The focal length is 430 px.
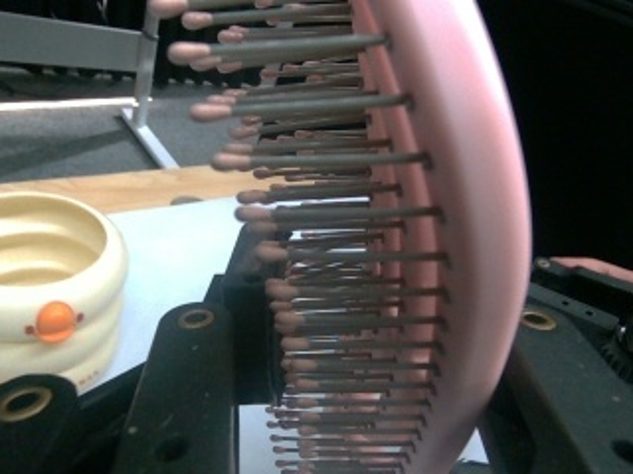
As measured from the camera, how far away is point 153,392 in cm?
5.6

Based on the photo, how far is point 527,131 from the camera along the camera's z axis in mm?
1048

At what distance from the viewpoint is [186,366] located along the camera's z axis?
6.2cm

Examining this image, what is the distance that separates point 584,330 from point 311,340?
0.17 m

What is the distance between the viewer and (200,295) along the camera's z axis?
0.37m

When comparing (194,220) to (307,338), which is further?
(194,220)

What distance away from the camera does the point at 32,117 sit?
1.59 meters

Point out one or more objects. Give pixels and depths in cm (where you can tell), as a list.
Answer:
- bristles (327, 245)
- cup (14, 287): 19.9 cm

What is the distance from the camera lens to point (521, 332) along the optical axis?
0.07m

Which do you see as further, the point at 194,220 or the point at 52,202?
the point at 194,220

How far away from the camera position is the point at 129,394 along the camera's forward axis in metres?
0.07

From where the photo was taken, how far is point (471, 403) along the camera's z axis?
0.223ft

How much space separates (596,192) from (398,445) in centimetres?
107.4

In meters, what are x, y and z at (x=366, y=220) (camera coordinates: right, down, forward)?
(0.007, -0.002, 0.063)

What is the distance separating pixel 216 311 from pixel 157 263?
330mm

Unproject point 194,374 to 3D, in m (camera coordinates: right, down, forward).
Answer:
(-0.017, 0.019, 0.060)

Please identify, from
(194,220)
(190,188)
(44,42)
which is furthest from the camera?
(44,42)

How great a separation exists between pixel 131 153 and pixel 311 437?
174.9 cm
